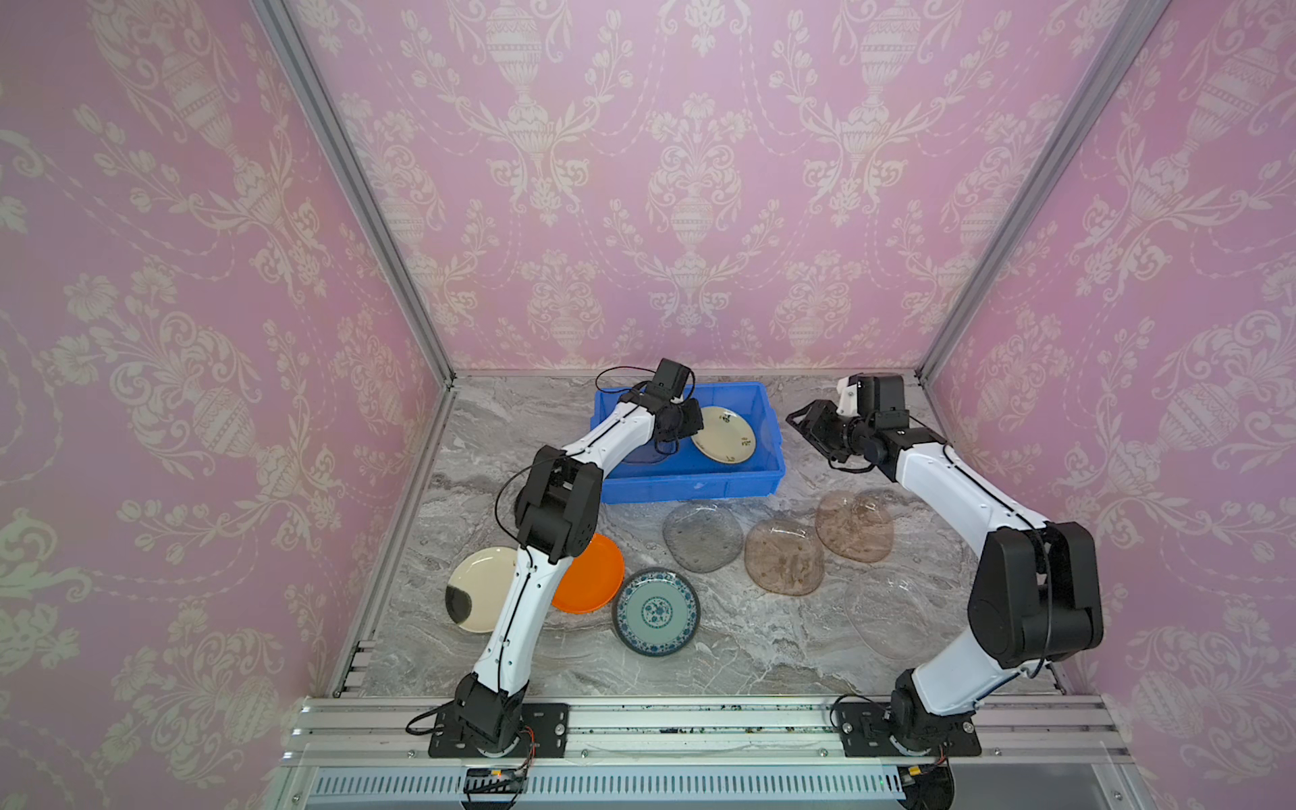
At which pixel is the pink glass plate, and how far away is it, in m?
(851, 526), 0.976 m
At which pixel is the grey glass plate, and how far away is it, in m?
(703, 536), 0.961 m
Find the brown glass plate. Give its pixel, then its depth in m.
(784, 556), 0.936 m
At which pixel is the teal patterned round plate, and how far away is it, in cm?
(657, 612), 86.6 cm
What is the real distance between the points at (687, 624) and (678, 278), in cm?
68.2
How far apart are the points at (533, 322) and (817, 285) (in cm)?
63.9
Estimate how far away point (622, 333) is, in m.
1.181
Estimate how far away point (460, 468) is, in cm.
106.9
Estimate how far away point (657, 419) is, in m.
0.815
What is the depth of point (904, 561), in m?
0.929
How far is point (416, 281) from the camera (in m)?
1.077
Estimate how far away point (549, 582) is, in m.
0.651
